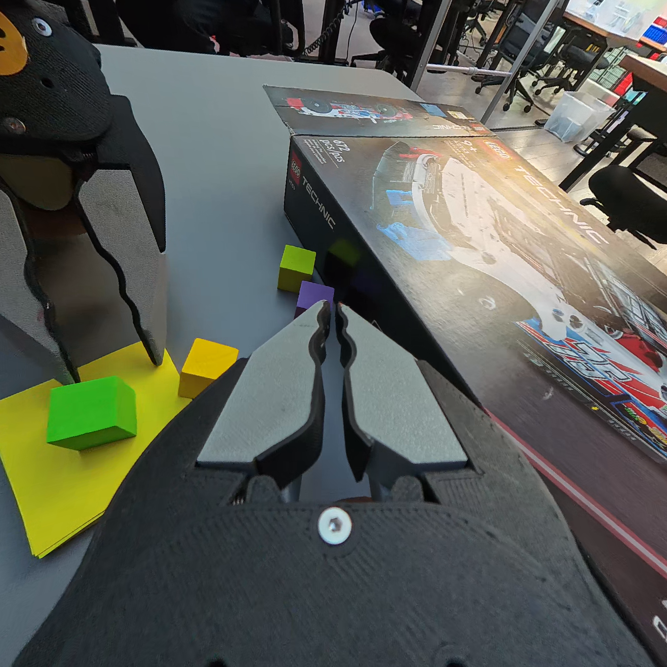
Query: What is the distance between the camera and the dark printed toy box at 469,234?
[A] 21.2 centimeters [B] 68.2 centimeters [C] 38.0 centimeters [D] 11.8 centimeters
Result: [A] 21.2 centimeters
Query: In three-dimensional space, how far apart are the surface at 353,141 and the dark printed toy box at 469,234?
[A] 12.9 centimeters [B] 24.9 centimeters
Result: [A] 12.9 centimeters
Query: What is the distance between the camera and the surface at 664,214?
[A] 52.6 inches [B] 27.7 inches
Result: [A] 52.6 inches
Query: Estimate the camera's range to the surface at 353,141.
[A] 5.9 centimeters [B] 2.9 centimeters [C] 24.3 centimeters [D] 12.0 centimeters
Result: [C] 24.3 centimeters
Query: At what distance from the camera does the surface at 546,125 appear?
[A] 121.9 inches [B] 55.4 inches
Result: [A] 121.9 inches
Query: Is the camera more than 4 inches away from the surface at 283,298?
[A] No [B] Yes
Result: [B] Yes
